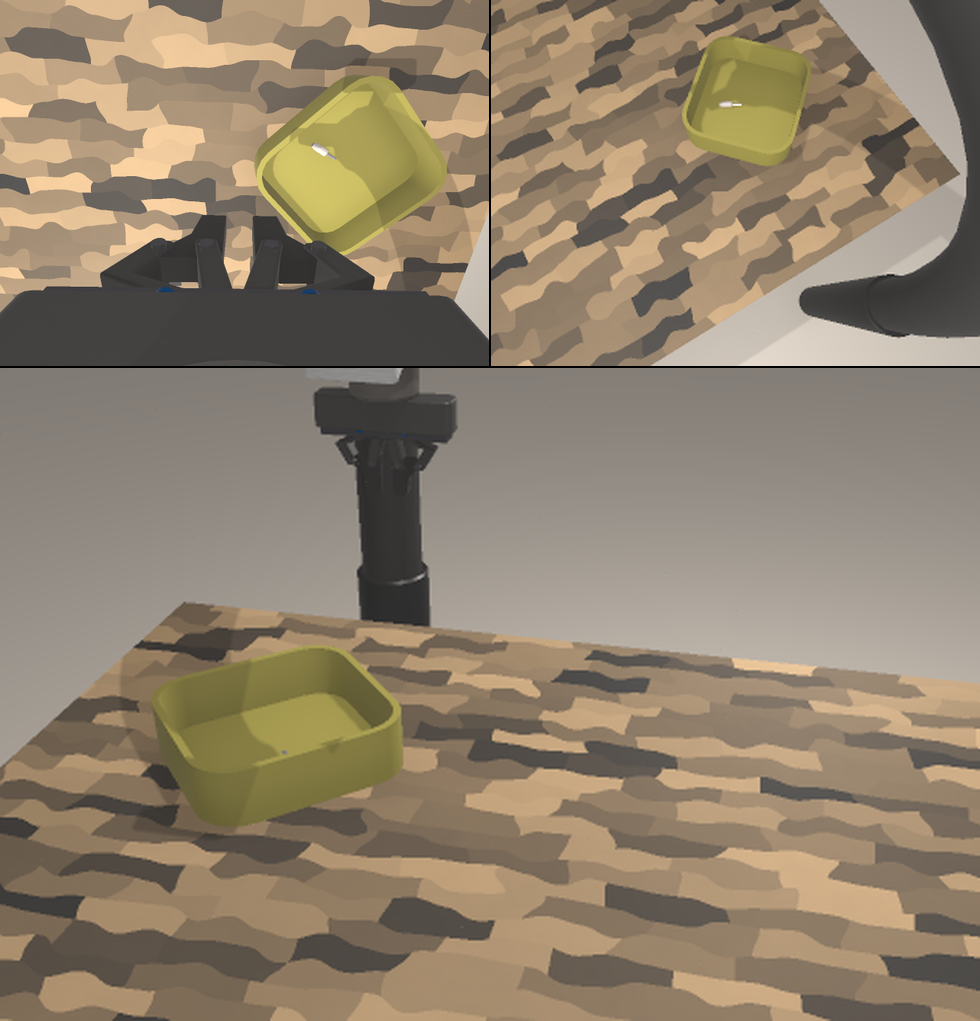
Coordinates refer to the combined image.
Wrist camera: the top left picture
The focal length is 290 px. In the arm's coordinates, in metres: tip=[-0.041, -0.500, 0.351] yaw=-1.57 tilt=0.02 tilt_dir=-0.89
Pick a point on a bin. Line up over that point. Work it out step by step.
Bin: at (363, 170)
Spot straight below the gripper: (239, 115)
Error right in the image ≈ 0.181 m
Error up in the image ≈ -0.074 m
Image right, in the arm's axes = (cos(yaw), sin(yaw)) = (cos(-1.57), sin(-1.57)) = (0.001, -1.000)
Image up, in the arm's axes = (-sin(yaw), cos(yaw)) = (1.000, 0.001)
Move = error right · image right + error up · image up = 0.181 · (0.001, -1.000) + (-0.074) · (1.000, 0.001) = (-0.074, -0.181) m
New position = tip + move = (-0.041, -0.500) + (-0.074, -0.181) = (-0.115, -0.681) m
Distance to move = √((-0.074)² + (-0.181)²) = 0.196 m
Lined up before moving (within 0.02 m)? 0.196 ≥ 0.02, so no
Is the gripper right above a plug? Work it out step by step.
Plug: at (321, 150)
Spot straight below the gripper: (239, 115)
Error right in the image ≈ 0.114 m
Error up in the image ≈ -0.043 m
Image right, in the arm's axes = (cos(yaw), sin(yaw)) = (cos(-1.57), sin(-1.57)) = (0.001, -1.000)
Image up, in the arm's axes = (-sin(yaw), cos(yaw)) = (1.000, 0.001)
Move = error right · image right + error up · image up = 0.114 · (0.001, -1.000) + (-0.043) · (1.000, 0.001) = (-0.043, -0.114) m
New position = tip + move = (-0.041, -0.500) + (-0.043, -0.114) = (-0.084, -0.614) m
Distance to move = √((-0.043)² + (-0.114)²) = 0.122 m
Lined up (within 0.02 m)? 0.122 ≥ 0.02, so no
